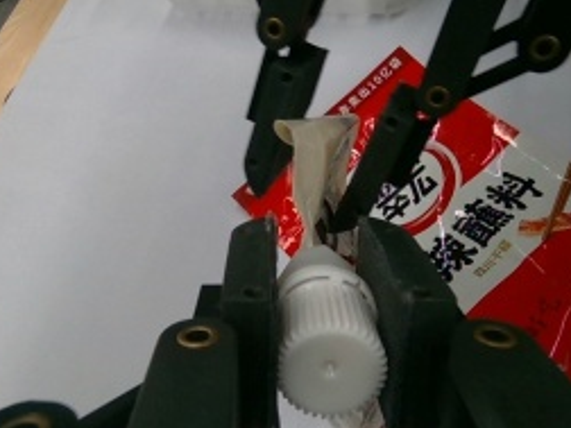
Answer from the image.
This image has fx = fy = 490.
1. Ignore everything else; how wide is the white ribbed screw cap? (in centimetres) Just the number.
1.5
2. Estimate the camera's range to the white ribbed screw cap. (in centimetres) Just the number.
8.2
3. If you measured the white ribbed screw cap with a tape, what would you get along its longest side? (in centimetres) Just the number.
3.0
